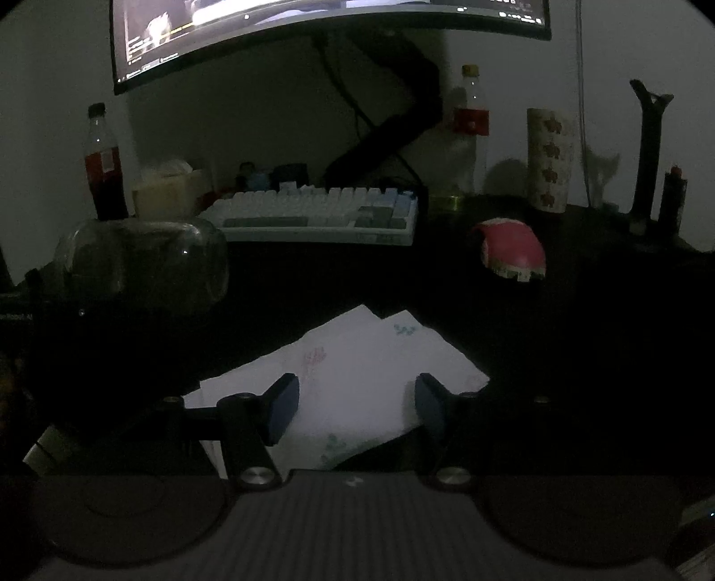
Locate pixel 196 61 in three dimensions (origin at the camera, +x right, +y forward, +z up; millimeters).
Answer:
(-207, 322, 307)

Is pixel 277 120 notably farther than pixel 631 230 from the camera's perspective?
Yes

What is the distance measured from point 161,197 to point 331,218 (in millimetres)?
371

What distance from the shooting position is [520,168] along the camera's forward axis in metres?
0.55

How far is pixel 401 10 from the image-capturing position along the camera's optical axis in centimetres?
25.9

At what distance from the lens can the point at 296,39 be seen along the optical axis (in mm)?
487

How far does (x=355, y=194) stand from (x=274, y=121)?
0.975ft

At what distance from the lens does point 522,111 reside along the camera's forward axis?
489 mm

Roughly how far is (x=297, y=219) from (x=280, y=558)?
0.37 metres

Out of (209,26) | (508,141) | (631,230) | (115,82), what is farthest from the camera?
(508,141)

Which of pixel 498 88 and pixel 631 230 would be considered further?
pixel 498 88

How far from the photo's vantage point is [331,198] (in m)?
0.43

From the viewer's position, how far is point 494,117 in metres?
0.51

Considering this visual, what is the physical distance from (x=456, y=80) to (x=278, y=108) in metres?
0.34

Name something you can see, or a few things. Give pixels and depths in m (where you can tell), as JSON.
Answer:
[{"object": "white paper napkin", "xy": [357, 380]}, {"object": "keyboard", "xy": [317, 214], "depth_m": 0.383}]

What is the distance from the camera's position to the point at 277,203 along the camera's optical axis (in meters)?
0.43

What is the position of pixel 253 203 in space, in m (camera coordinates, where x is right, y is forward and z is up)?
(-0.142, 0.445, 0.129)

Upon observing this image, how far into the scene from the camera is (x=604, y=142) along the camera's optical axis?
0.47m
